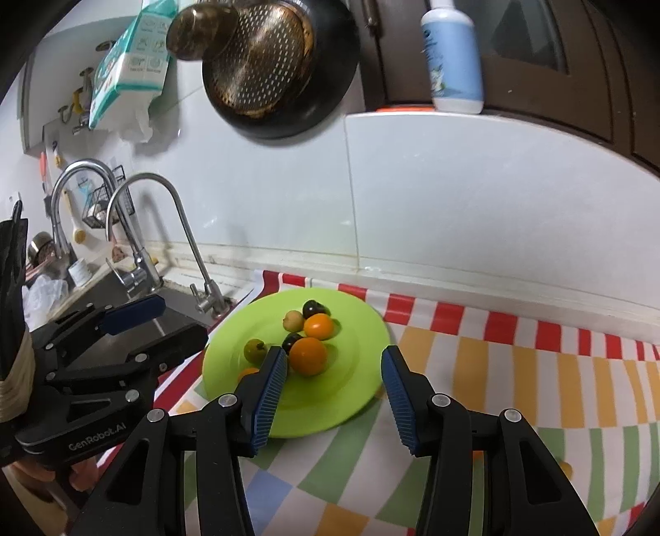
From where the picture was taken, the spot at (x=299, y=495) is about 15.6cm away.
The estimated depth of the spot at (x=548, y=299) from the camera is 24.1cm.
The camera sees the spot at (x=531, y=282) at a depth of 25.0cm.
From the viewpoint of this photo, the spot at (x=345, y=412) is 20.7cm away.
